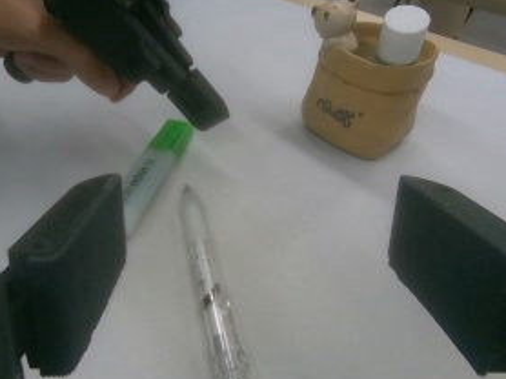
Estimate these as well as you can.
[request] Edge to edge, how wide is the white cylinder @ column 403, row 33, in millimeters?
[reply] 25
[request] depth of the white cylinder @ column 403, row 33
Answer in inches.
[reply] 9
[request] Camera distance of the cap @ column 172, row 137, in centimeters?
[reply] 30
